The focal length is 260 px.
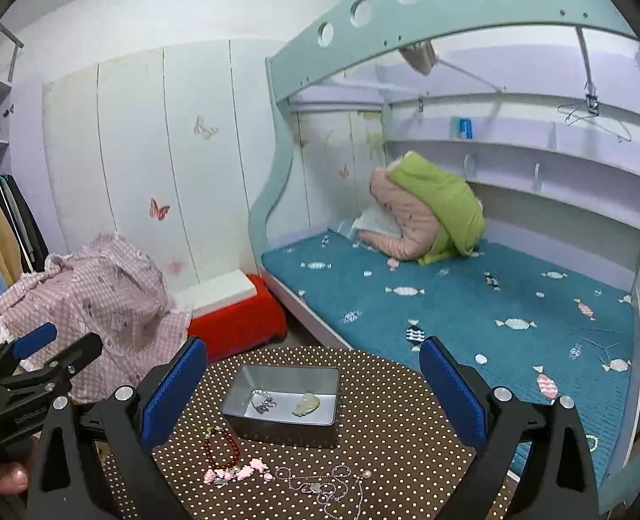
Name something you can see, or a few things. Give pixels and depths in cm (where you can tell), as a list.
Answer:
- dark red bead bracelet [223, 448]
- grey metal tin [282, 427]: 26.5 cm
- pale green pendant [305, 403]: 34.4 cm
- teal blanket [463, 303]: 95.3 cm
- pink charm bracelet [238, 474]
- silver chain necklace [326, 491]

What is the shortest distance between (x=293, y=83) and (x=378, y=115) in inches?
35.24

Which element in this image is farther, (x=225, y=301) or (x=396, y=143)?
(x=396, y=143)

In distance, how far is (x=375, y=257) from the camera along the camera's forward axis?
1.426 metres

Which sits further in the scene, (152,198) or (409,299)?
(152,198)

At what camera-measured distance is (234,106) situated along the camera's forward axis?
127.7 cm

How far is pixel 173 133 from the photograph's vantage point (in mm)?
1155

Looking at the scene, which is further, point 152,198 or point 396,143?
point 396,143

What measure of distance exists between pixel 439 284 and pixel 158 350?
132.8 centimetres

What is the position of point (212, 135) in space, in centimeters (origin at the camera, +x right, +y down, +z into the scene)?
(-59.5, -69.8, 127.3)

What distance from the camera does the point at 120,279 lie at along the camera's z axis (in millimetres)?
888

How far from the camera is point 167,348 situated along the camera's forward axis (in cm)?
105.8

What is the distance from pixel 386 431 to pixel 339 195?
1.669m

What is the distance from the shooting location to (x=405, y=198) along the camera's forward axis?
1284 mm

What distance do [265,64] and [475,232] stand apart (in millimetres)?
1543

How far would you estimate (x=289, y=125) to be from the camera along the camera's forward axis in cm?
146.7

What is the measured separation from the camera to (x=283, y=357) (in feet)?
1.483

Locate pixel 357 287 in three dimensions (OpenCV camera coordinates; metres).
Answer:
(0.166, 0.121, 1.177)
